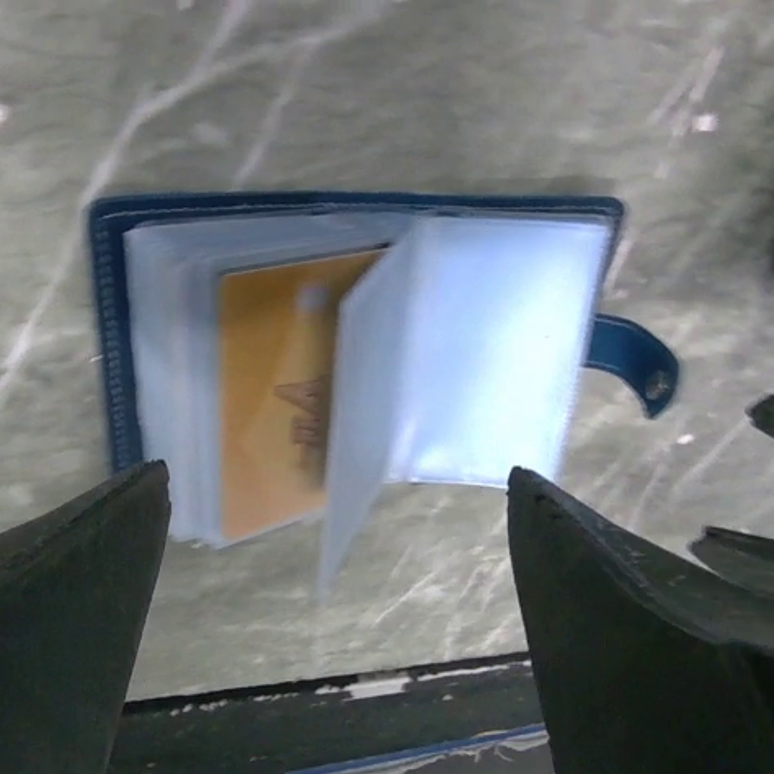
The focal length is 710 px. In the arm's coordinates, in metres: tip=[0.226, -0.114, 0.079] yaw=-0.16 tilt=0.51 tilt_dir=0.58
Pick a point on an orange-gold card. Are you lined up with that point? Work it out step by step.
Orange-gold card: at (276, 317)
Where the gripper would land: (271, 370)
Offset right in the image ≈ 0.003 m
Offset up in the image ≈ 0.016 m
Image right, in the arm's axes = (cos(yaw), sin(yaw)) = (cos(-0.16), sin(-0.16)) = (0.987, -0.159)
Image up, in the arm's axes = (-sin(yaw), cos(yaw)) = (0.159, 0.987)
Move = offset right × image right + offset up × image up = 0.003 × (0.987, -0.159) + 0.016 × (0.159, 0.987) = (0.006, 0.015) m
New position = tip + move = (0.226, -0.114) + (0.006, 0.015) = (0.232, -0.099) m
Distance to move = √(0.006² + 0.015²) = 0.016 m
Lined up (within 0.02 m)? 0.016 < 0.02, so yes
